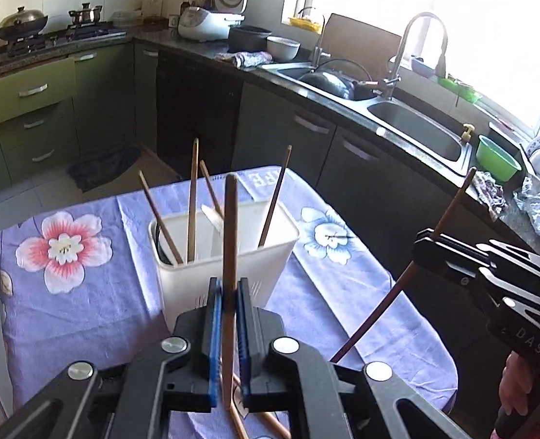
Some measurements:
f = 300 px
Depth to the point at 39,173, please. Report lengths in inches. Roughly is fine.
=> 53 in
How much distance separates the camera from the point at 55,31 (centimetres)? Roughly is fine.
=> 127 cm
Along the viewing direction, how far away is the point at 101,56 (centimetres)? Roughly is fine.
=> 123 cm
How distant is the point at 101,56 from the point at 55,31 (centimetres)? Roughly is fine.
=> 59 cm
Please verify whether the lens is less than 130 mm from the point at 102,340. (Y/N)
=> N
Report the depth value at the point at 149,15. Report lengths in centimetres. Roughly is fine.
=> 168 cm
